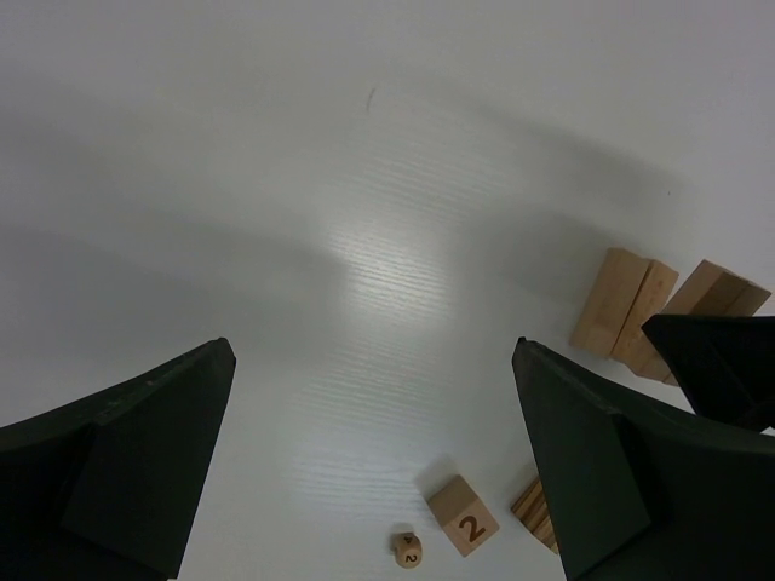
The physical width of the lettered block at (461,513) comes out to 2.9cm.
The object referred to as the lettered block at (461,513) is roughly 4.0cm long.
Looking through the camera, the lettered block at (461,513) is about 29.5cm away.
